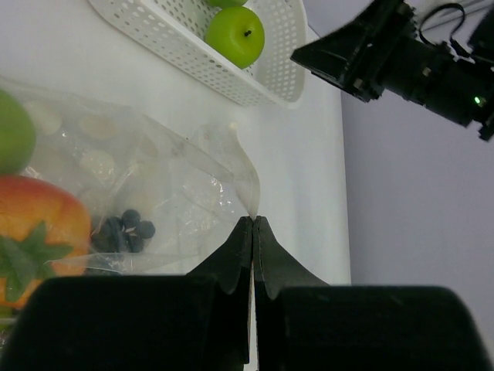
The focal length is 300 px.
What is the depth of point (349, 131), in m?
0.85
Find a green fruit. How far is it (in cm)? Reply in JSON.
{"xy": [23, 148], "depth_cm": 22.1}
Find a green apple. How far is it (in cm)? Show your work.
Location: (235, 31)
Edges: (215, 17), (261, 50)
Apparent size = sqrt((261 - 215)**2 + (50 - 17)**2) = 57 px
Real size ~ 7.6 cm
Distance = focal length * real size / apparent size = 300 * 7.6 / 57 = 40.0 cm
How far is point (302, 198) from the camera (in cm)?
61.8
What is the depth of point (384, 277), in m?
0.75
